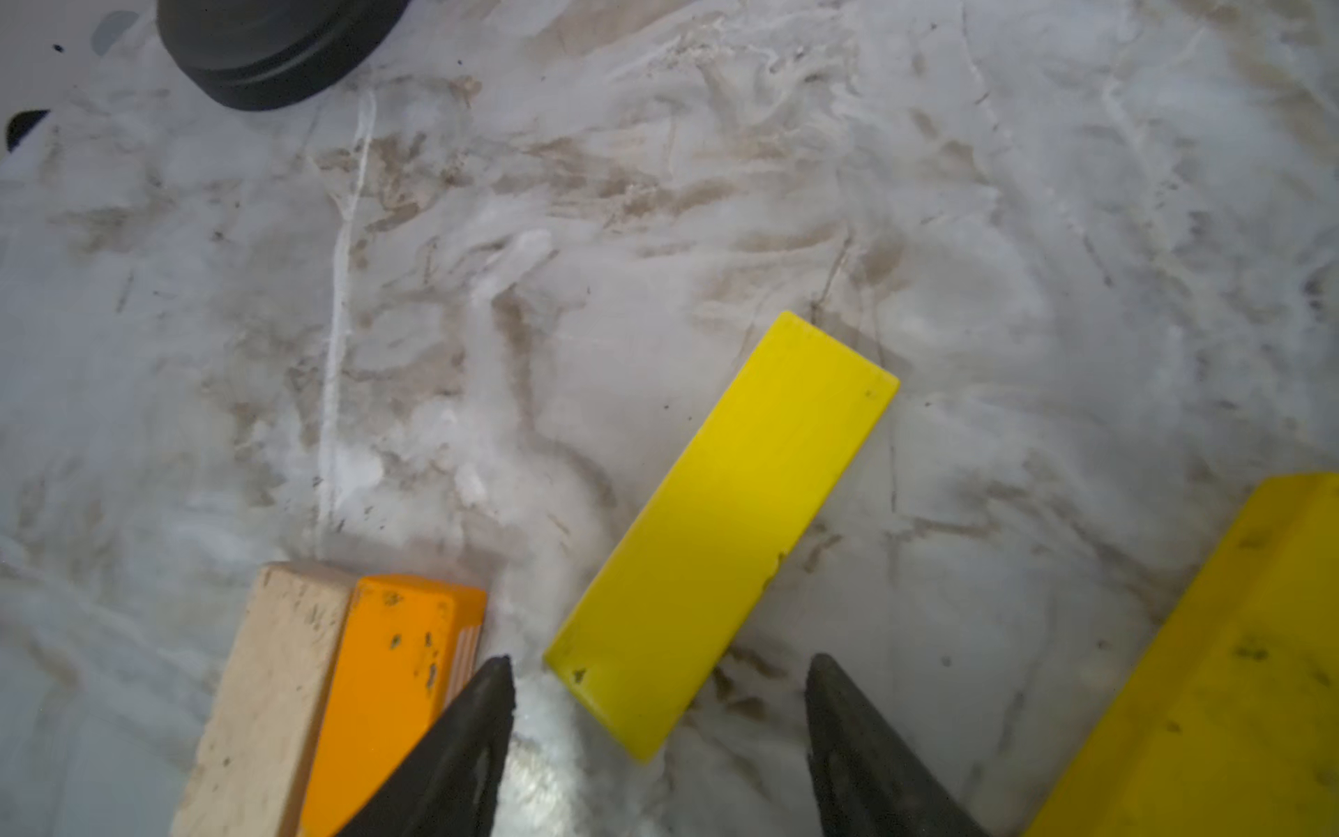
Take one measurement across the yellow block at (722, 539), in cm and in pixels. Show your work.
Real size ≈ 2.9 cm
Edges: (654, 493), (776, 575)
Apparent size = √((776 - 654)² + (575 - 493)²) = 147 px
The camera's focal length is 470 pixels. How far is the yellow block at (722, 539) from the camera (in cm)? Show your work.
Distance from the camera = focal length × real size / apparent size = 470 × 2.9 / 147 = 9.3 cm
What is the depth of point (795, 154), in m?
0.131
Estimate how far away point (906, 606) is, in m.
0.100
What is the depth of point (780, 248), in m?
0.126
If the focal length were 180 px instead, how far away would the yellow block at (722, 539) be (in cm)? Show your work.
Distance from the camera = focal length × real size / apparent size = 180 × 2.9 / 147 = 3.6 cm
